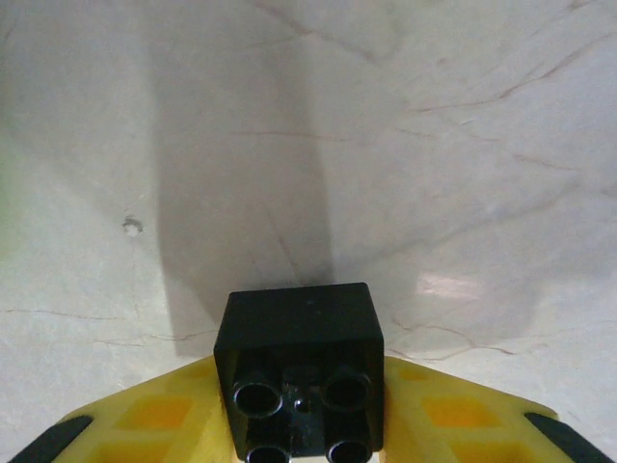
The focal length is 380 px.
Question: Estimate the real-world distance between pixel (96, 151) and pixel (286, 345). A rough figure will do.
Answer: Approximately 6 centimeters.

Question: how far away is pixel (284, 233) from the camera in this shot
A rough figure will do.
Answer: Approximately 9 centimeters.

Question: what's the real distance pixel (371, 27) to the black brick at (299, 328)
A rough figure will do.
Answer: Approximately 6 centimeters.

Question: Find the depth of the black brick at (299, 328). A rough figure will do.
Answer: Approximately 8 centimeters.

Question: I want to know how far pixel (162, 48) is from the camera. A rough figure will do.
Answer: Approximately 7 centimeters.

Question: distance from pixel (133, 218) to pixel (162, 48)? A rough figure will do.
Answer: Approximately 4 centimeters.

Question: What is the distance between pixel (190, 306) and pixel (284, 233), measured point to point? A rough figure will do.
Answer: Approximately 3 centimeters.

